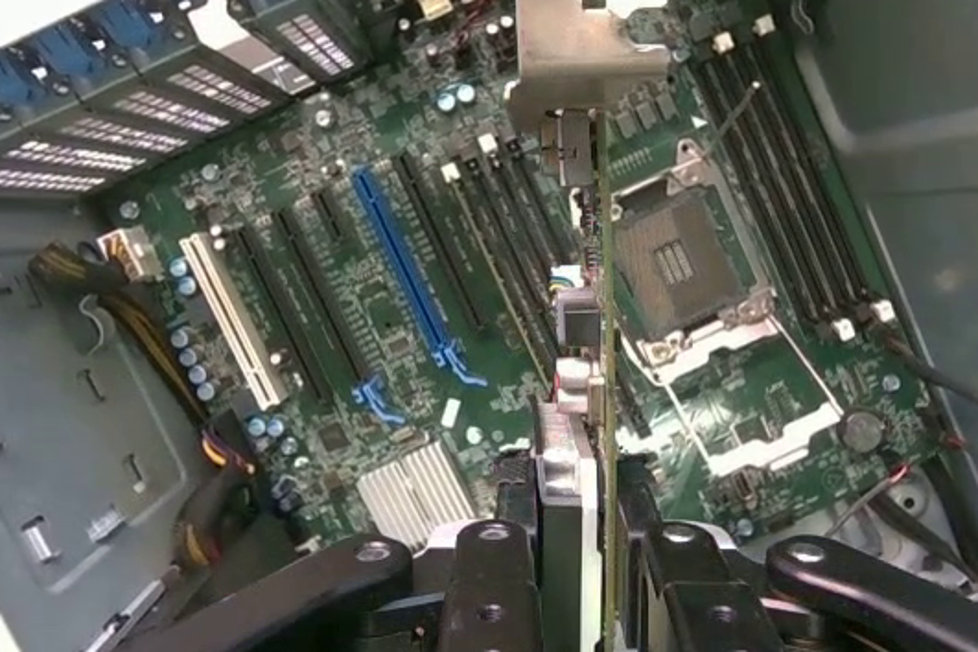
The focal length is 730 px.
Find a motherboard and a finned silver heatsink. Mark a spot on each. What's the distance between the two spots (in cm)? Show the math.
Motherboard: pixel (369, 249), depth ≈ 33.9 cm
Finned silver heatsink: pixel (413, 494), depth ≈ 34.3 cm
Gap across the image ≈ 11.8 cm
Depth gap = 34.3 − 33.9 = 0.4 cm
Total distance = √(gap across the image² + depth gap²) = √(11.8² + 0.4²) = 11.8 cm
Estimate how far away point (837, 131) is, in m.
0.337
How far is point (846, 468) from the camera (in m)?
0.354
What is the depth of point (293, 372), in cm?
34.0
